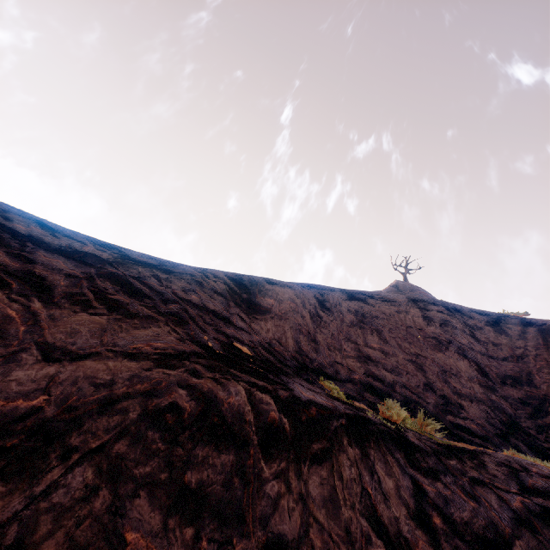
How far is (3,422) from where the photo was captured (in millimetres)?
1993

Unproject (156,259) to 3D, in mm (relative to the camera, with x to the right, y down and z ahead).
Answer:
(-2909, -370, 6770)

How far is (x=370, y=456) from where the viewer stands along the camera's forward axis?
3297mm

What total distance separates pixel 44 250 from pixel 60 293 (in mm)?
1236

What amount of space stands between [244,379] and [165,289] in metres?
2.80

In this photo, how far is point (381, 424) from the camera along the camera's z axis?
13.5ft

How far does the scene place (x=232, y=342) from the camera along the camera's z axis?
4.82m

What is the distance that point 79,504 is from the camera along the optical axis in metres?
1.79

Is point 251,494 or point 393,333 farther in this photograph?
point 393,333

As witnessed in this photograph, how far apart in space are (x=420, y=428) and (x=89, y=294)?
6.37 meters

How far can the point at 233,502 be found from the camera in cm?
219

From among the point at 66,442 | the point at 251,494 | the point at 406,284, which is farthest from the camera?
the point at 406,284

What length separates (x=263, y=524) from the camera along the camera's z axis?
2217 mm

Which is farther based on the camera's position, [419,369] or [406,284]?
[406,284]

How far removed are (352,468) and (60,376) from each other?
10.1 ft

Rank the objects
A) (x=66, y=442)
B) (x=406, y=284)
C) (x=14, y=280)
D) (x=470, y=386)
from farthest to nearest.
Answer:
(x=406, y=284) > (x=470, y=386) > (x=14, y=280) > (x=66, y=442)

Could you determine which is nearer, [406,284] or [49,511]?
[49,511]

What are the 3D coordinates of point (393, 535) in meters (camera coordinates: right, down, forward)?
(1.13, 2.50, 2.64)

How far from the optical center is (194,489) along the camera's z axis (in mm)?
2133

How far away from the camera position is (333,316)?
895 centimetres

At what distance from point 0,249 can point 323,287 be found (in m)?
9.53

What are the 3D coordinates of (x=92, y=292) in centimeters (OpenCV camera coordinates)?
(-260, 25, 392)

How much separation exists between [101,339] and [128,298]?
123 centimetres
